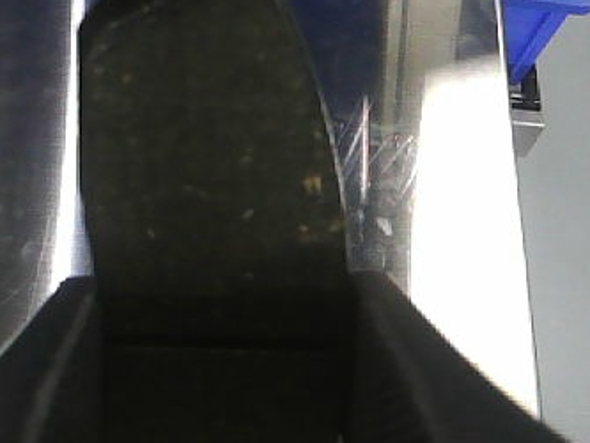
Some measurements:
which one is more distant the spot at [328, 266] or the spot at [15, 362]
the spot at [328, 266]
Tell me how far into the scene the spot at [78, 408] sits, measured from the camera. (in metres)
0.099 m
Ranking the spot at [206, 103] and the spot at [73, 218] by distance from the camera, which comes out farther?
the spot at [73, 218]
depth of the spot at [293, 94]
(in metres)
0.109 m
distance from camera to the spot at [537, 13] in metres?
0.830 m
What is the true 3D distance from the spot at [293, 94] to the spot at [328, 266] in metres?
0.023 m
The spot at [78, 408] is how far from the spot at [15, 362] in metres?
0.011 m
